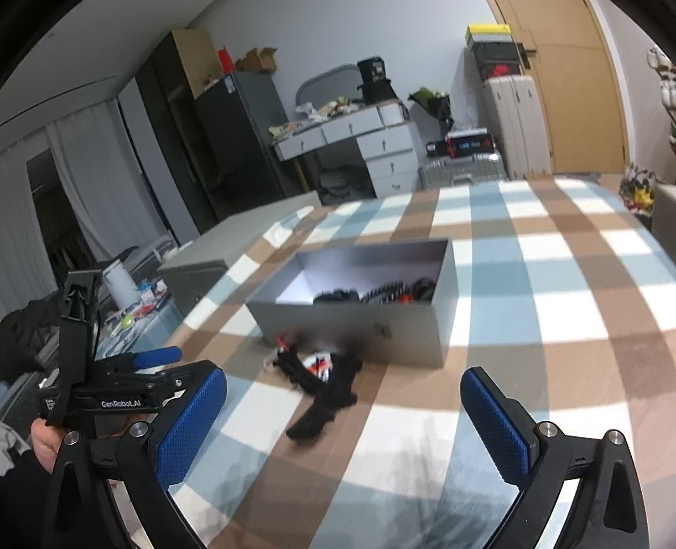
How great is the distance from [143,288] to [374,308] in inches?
48.32

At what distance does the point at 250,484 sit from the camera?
157mm

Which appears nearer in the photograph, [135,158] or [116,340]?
[116,340]

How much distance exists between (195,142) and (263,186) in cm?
93.6

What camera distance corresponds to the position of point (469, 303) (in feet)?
0.82

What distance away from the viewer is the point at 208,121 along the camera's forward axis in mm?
1907

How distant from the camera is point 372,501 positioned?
127 millimetres

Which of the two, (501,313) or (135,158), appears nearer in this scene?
(501,313)

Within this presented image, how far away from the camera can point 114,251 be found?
8.072 feet

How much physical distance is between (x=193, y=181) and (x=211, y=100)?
3.086ft

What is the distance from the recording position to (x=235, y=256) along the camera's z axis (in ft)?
1.75

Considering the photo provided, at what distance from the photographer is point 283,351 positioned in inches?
9.92

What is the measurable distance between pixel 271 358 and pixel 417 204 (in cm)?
41.1

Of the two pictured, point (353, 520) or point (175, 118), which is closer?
point (353, 520)

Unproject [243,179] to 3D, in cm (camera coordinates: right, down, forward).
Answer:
(-77.4, -78.2, 213.5)

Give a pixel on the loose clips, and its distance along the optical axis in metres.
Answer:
(324, 389), 0.190 metres

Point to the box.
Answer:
[361, 302]

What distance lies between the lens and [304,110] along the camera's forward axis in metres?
1.75

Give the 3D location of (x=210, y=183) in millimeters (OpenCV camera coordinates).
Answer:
(-1221, -884, 2404)
